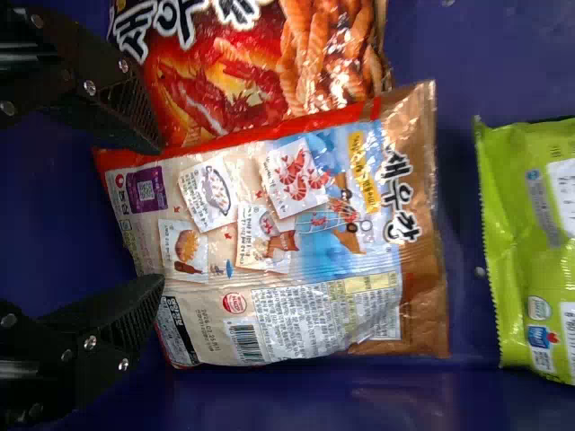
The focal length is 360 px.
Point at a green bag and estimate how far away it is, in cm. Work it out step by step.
Location: (539, 251)
Edge pixels: (524, 122), (524, 366)
Size in the image = 366 - 122 = 244 px
Physical size ≈ 13.6 cm
Depth = focal length · physical size / size in the image = 360 · 13.6 / 244 = 20.1 cm
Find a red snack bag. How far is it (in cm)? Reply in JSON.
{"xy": [260, 63], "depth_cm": 21.4}
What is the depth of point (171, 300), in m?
0.229
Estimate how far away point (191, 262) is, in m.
0.218
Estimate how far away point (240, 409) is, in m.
0.205
